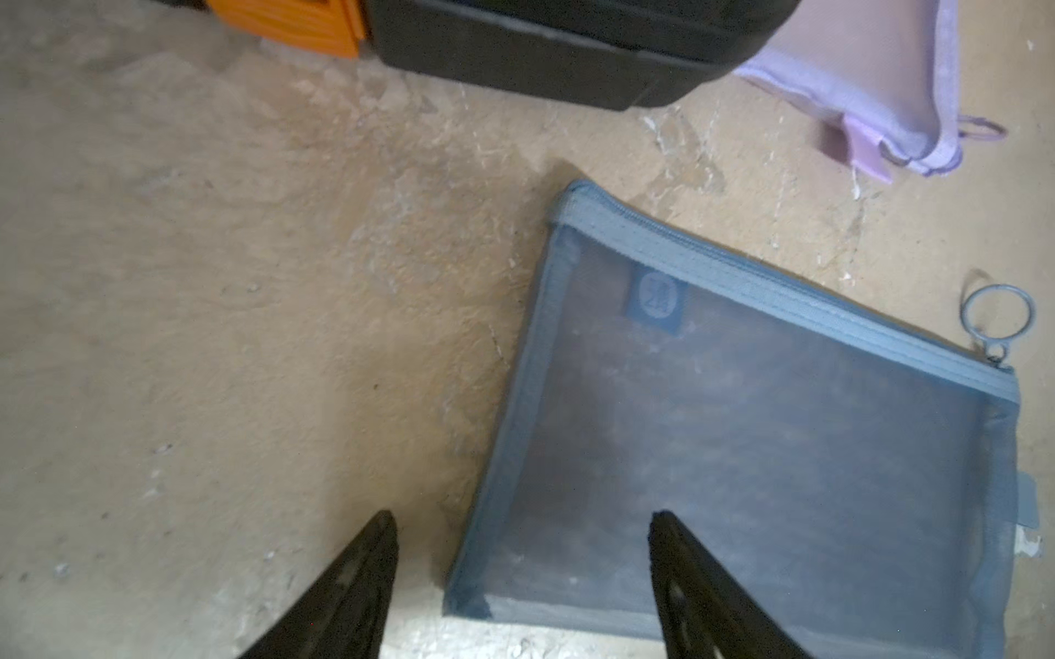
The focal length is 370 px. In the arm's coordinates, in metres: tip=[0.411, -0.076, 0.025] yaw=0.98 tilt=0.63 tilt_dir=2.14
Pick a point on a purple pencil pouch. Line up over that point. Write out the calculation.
Purple pencil pouch: at (859, 60)
Where the gripper would land: (517, 521)
Error right in the image ≈ 0.143 m
Error up in the image ≈ 0.156 m
Image right, in the arm's axes = (cos(yaw), sin(yaw)) = (cos(0.98), sin(0.98)) = (0.557, 0.830)
Image up, in the arm's axes = (-sin(yaw), cos(yaw)) = (-0.830, 0.557)
Move = error right * image right + error up * image up = 0.143 * (0.557, 0.830) + 0.156 * (-0.830, 0.557) = (-0.050, 0.206) m
New position = tip + move = (0.411, -0.076) + (-0.050, 0.206) = (0.361, 0.130) m
Length of the move = sqrt((-0.050)^2 + 0.206^2) = 0.212 m
Lined up already (within 0.02 m)? 0.212 >= 0.02, so no
